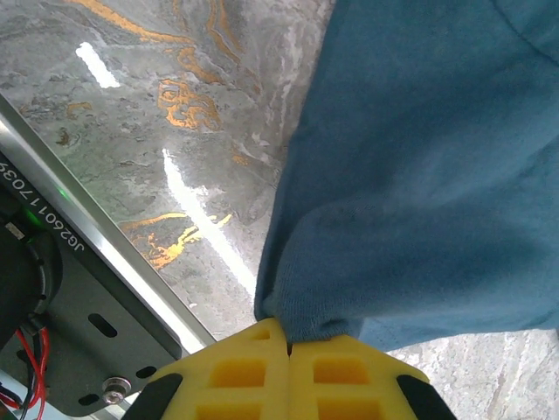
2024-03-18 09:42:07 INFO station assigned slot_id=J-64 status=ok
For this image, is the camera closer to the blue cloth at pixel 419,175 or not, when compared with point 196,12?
No
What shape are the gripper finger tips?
The tips are blocky and taper toward the front, with rounded rectangular recesses in them.
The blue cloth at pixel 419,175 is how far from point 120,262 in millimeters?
133
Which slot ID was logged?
The logged slot ID is J-64.
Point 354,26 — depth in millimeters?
120
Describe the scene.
A yellow gripper is at the bottom of the view, with its tips at the edge of a blue cloth. The cloth is over a glossy grey marbled surface with gold veins. At the left is part of a metal-framed device with a black panel, red and black wires, and a printed serial-like code.
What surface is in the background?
It is a shiny grey marble-patterned surface with gold-coloured veins.
